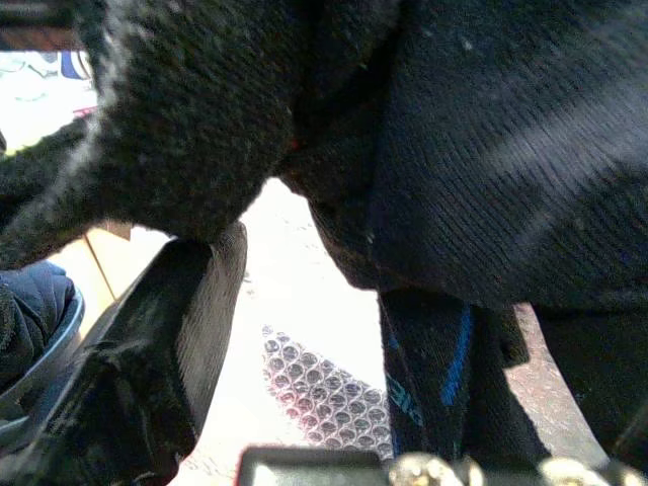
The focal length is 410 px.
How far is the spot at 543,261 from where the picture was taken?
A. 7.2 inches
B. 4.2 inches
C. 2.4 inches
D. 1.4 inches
C. 2.4 inches
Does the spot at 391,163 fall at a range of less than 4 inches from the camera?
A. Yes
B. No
A. Yes
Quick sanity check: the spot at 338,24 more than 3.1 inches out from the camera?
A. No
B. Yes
A. No
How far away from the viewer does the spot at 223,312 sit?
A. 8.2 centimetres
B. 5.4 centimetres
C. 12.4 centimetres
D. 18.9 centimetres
A. 8.2 centimetres
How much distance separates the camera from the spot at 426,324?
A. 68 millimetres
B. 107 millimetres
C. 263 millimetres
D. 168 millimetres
A. 68 millimetres
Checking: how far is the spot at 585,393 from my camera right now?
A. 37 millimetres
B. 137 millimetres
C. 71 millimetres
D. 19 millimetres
C. 71 millimetres
